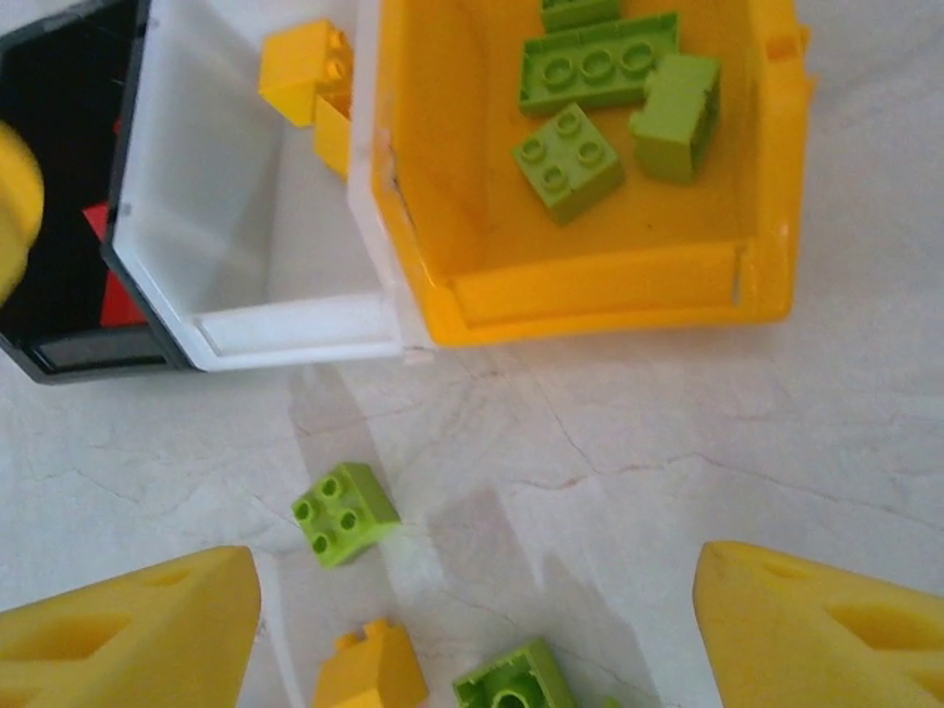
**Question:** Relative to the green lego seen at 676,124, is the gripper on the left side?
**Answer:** yes

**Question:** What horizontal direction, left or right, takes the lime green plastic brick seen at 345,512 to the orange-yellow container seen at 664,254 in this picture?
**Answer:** right

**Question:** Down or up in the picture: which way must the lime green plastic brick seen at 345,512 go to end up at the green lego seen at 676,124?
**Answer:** up

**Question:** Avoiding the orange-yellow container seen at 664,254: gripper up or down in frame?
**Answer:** down

